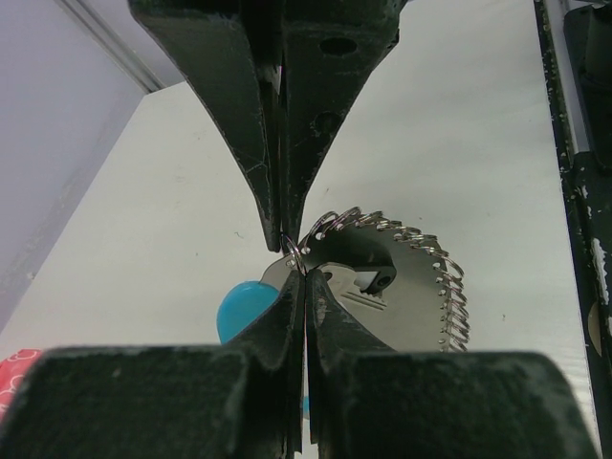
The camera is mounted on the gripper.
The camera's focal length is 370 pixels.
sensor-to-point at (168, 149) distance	23.6 inches
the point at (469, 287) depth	10.8 inches
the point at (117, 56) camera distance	29.6 inches
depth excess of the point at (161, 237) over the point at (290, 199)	13.6 inches
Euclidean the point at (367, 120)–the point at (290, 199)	12.4 inches
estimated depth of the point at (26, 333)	19.9 inches
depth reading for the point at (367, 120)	16.6 inches
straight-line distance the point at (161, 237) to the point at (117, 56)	19.4 inches
